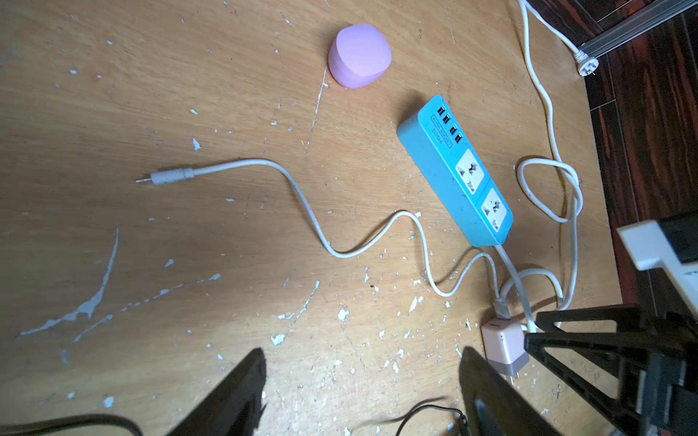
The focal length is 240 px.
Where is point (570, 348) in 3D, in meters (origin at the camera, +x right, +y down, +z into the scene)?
(0.189, 0.106, 0.216)

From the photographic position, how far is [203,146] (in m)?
0.16

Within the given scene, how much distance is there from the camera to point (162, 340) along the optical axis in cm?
13.6

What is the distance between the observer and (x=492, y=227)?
0.26 metres

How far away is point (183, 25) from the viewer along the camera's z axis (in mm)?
163

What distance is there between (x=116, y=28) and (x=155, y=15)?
0.02 meters

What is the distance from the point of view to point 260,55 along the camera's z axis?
7.38 inches

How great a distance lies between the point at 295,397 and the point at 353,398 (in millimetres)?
47

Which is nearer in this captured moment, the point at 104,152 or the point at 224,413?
the point at 224,413

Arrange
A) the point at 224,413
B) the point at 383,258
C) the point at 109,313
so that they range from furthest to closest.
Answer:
the point at 383,258 > the point at 109,313 > the point at 224,413

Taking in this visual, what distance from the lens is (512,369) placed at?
0.26 m

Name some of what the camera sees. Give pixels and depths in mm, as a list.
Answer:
- bluetooth headset (357,57): 204 mm
- blue power strip (456,169): 240 mm

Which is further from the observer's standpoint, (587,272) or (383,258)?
(587,272)

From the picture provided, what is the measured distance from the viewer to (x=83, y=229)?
12.6 centimetres

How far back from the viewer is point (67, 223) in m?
0.12

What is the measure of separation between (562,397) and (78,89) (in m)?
0.57

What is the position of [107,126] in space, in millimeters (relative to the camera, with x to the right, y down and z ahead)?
(-140, -49, 137)

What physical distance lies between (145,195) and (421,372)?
0.24 m
